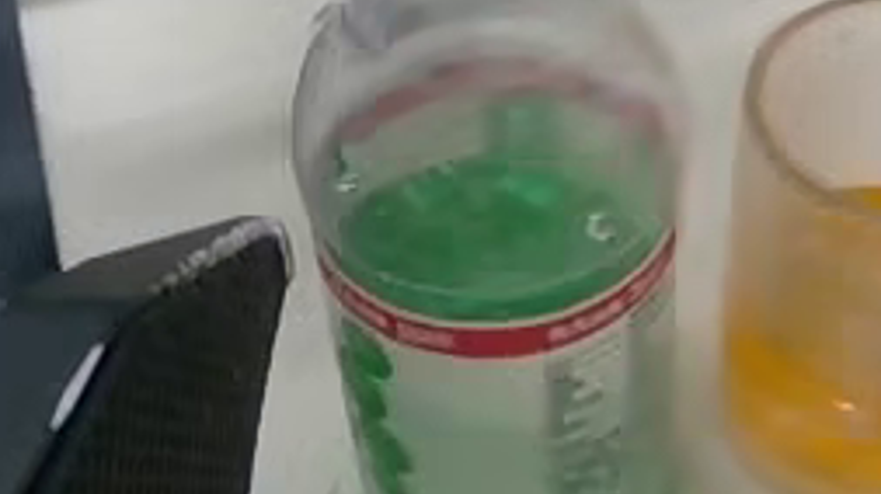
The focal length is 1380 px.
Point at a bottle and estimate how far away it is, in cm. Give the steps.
Position in the image: (485, 99)
Edges: (297, 106), (677, 106)
Size in the image = 677 - 297 = 380 px
Actual size ~ 5.6 cm
Distance = focal length * actual size / size in the image = 1380 * 5.6 / 380 = 20.3 cm
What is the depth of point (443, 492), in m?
0.231
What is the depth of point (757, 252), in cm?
26.4
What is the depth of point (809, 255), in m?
0.248
